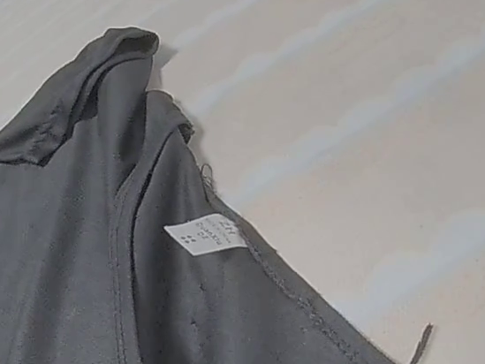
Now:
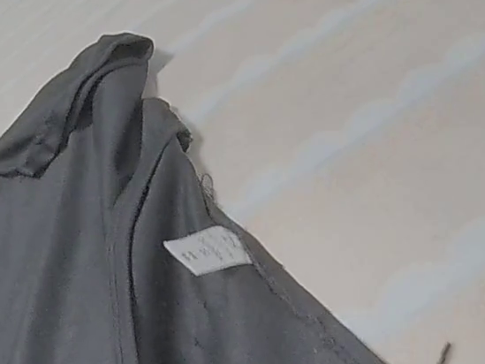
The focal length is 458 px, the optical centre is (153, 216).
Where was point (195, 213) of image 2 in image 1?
[195, 200]
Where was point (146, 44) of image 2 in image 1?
[151, 39]
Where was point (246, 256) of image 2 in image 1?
[242, 241]
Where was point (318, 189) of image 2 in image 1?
[312, 180]
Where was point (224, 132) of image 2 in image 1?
[225, 125]
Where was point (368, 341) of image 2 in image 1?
[355, 322]
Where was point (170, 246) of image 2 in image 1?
[170, 230]
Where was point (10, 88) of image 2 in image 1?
[16, 79]
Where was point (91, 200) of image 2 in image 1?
[95, 187]
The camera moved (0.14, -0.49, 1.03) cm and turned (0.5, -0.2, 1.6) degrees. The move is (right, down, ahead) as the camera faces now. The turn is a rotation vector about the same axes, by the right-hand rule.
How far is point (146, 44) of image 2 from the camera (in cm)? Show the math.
In image 1: (151, 39)
Lens distortion: too large to triangulate
Depth ≈ 29.0 cm
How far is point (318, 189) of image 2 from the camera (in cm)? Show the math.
In image 1: (312, 180)
Lens distortion: too large to triangulate
Depth ≈ 18.5 cm
